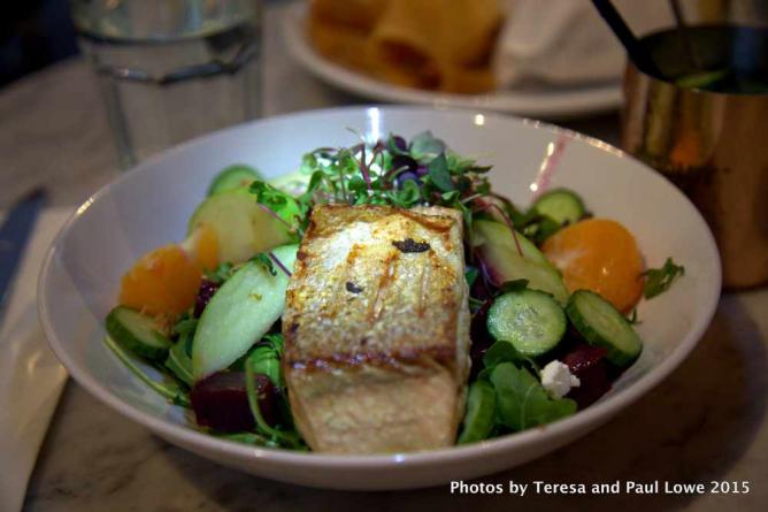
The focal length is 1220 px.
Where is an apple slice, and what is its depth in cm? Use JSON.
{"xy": [238, 226], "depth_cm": 47.3}
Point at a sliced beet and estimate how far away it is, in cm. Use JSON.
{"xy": [230, 402], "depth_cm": 39.6}
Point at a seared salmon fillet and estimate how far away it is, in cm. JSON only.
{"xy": [377, 329], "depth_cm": 38.0}
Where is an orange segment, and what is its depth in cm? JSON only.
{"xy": [599, 260], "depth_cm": 46.0}
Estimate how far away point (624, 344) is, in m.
0.42
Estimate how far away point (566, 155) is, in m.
0.51
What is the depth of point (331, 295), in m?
0.40
